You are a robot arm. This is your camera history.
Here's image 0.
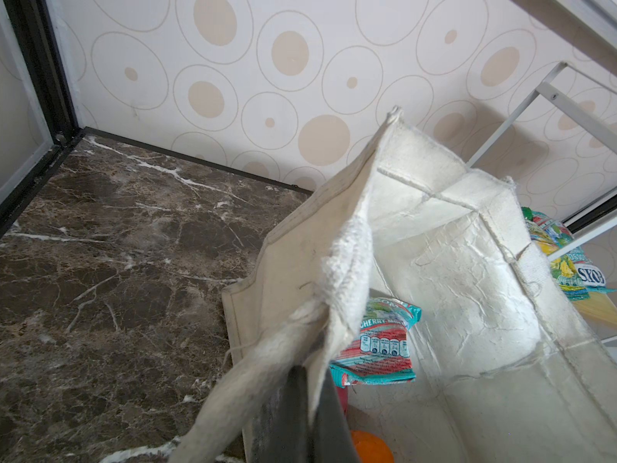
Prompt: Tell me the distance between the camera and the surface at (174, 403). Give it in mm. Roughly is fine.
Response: 267

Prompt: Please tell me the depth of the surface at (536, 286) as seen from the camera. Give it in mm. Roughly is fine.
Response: 234

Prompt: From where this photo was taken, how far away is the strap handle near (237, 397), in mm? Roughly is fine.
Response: 79

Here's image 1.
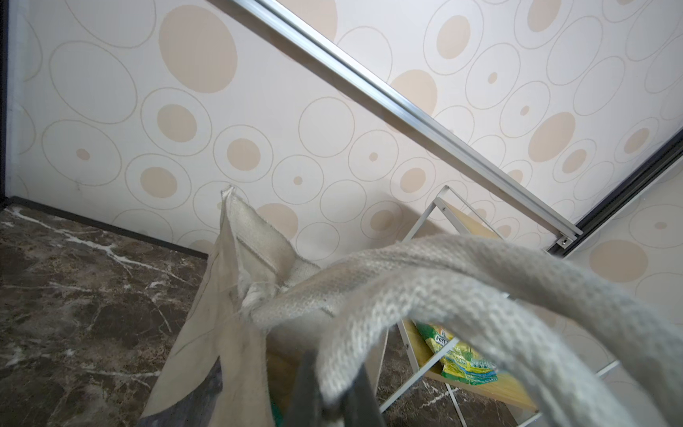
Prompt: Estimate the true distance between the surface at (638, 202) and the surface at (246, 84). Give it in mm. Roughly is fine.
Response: 982

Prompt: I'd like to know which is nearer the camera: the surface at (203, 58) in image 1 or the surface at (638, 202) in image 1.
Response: surface at (203, 58) in image 1

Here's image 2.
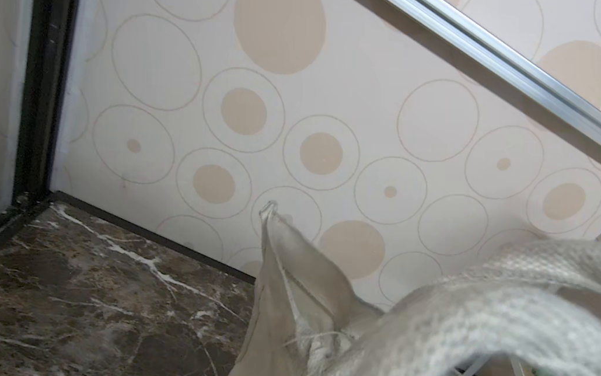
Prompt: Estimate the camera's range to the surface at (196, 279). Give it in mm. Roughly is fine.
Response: 553

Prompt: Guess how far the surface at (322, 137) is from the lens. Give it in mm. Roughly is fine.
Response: 527

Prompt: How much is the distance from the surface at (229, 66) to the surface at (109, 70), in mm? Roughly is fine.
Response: 148

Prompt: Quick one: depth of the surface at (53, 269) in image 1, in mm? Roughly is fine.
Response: 351

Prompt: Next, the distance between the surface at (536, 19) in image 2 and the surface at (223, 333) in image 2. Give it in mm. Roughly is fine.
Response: 514

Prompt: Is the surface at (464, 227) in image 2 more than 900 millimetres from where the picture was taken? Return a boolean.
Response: false

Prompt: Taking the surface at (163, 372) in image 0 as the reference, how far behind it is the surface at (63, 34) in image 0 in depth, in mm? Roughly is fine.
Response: 84

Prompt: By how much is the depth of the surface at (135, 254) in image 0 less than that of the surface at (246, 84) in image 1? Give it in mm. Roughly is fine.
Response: 79

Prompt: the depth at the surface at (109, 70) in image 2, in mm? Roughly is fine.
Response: 520

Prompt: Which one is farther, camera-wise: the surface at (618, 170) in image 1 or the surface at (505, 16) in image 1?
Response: surface at (618, 170) in image 1

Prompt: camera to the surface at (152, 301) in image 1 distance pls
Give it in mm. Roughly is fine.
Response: 398

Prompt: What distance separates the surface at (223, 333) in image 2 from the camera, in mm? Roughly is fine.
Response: 504

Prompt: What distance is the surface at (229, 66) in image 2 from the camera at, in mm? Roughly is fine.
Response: 500

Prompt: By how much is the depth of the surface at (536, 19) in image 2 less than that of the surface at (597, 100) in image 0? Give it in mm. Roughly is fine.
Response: 68

